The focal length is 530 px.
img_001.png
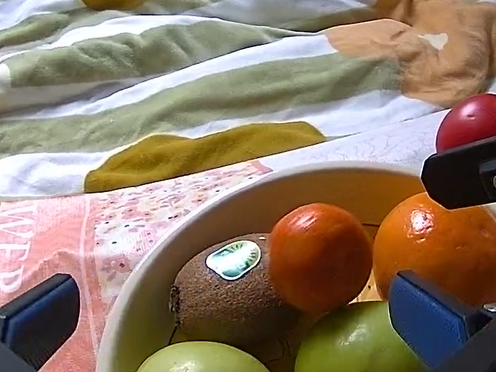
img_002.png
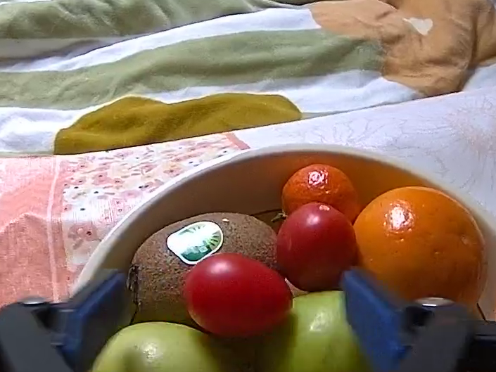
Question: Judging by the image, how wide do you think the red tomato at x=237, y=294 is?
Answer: Maybe 3.6 centimeters.

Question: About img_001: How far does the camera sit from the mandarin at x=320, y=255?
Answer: About 17.6 centimeters from the camera.

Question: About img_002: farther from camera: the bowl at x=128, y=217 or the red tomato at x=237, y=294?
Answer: Farther: the bowl

